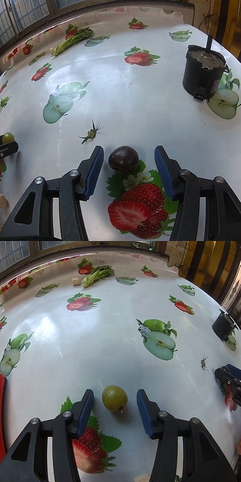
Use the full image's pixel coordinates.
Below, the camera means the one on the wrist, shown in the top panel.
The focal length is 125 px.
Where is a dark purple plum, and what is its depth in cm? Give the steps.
Location: (123, 159)
Endpoints: (110, 154), (138, 164)
Size in the image = sqrt((138 - 110)**2 + (164 - 154)**2) = 30 px
Real size ~ 2.7 cm
Depth = focal length * real size / size in the image = 125 * 2.7 / 30 = 11.2 cm
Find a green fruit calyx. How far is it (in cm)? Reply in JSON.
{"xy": [91, 133], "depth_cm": 14.7}
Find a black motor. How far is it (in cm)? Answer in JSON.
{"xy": [203, 73], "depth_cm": 12.8}
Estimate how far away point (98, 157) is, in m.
0.10
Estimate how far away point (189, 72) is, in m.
0.15
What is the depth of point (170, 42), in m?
0.28
